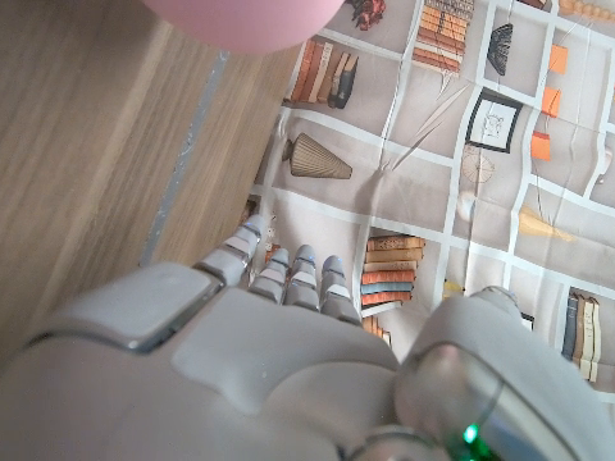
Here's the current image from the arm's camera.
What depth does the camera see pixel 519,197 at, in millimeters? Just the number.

540

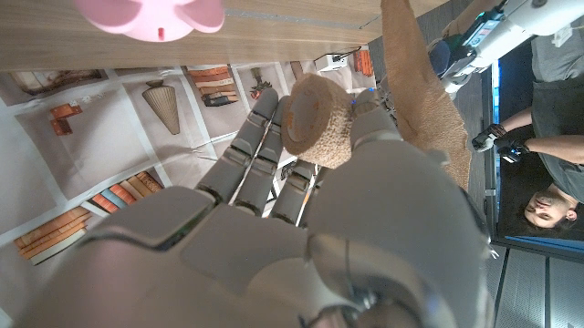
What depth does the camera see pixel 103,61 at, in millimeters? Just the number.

442

